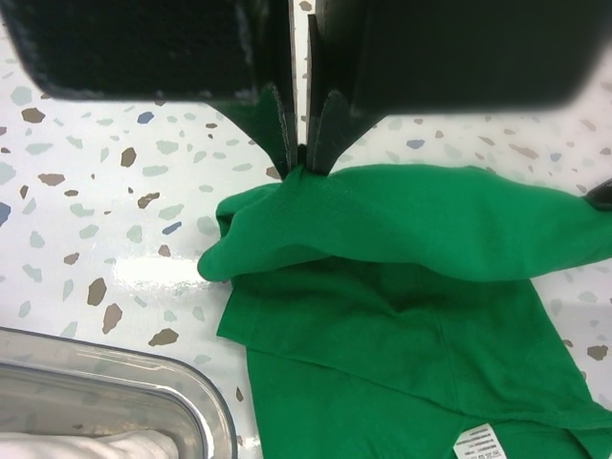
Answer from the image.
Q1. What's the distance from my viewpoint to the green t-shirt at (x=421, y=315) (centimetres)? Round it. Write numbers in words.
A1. twenty-eight centimetres

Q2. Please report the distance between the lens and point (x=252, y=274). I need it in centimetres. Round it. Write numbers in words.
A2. twenty-eight centimetres

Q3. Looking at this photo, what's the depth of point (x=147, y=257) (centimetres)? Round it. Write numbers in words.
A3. twenty-eight centimetres

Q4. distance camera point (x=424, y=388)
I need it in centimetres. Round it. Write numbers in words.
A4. twenty-six centimetres

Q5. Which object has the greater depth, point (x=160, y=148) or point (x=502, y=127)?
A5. point (x=502, y=127)

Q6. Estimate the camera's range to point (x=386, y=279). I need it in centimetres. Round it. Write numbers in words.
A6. twenty-nine centimetres

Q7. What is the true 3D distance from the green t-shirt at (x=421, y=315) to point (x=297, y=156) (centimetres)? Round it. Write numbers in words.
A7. twenty-one centimetres

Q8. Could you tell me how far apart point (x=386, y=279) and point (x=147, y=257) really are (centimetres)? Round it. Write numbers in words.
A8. eighteen centimetres

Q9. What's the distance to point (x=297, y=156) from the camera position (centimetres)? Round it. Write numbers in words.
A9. eleven centimetres

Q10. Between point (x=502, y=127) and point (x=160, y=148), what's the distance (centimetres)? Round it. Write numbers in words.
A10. thirty-four centimetres

